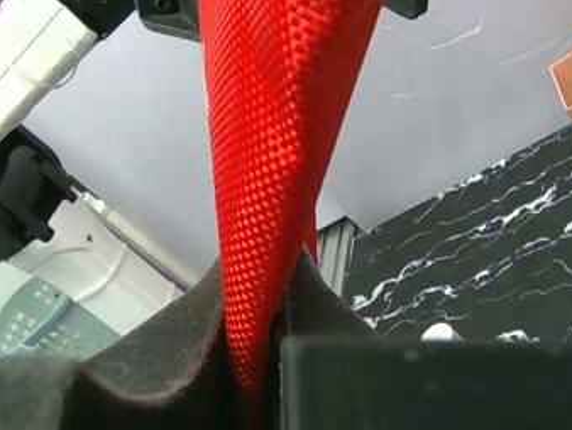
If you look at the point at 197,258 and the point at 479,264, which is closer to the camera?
the point at 479,264

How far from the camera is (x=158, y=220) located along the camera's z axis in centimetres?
95.7

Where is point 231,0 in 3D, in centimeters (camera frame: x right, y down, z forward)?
(-0.6, -2.3, 7.1)

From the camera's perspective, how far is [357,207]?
89.1cm

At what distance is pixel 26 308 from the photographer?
2.938 ft

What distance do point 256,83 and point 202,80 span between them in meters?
0.735

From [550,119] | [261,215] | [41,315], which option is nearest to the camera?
[261,215]

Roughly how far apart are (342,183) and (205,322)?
2.584ft

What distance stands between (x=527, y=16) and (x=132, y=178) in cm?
53.9

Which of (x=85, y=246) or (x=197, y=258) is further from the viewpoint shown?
(x=197, y=258)

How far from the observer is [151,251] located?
96.6 centimetres

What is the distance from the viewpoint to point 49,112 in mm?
859

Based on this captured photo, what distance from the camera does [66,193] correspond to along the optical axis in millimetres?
550

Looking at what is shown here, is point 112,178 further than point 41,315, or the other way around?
point 112,178

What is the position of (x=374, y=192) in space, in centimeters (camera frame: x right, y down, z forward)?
(11.6, -3.0, 86.9)

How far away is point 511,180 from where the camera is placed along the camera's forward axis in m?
0.721

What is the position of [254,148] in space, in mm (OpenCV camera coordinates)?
(-3, -7, 74)

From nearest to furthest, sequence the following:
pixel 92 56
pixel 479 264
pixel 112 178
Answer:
1. pixel 479 264
2. pixel 92 56
3. pixel 112 178

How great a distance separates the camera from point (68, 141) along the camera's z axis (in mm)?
883

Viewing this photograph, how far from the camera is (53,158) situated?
21.46 inches

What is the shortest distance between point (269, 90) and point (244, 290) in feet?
0.089

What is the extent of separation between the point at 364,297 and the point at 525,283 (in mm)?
209

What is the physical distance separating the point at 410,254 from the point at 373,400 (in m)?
0.744
